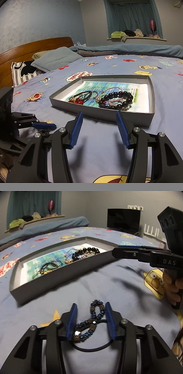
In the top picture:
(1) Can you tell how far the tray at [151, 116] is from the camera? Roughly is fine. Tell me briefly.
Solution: Its depth is about 0.11 m.
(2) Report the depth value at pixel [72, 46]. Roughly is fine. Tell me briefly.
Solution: It's roughly 1.42 m from the lens.
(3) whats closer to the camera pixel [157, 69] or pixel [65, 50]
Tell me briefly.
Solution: Going with pixel [157, 69].
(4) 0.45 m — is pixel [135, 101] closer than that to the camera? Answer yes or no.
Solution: yes
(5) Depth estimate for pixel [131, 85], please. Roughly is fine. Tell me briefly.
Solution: About 0.28 m from the camera.
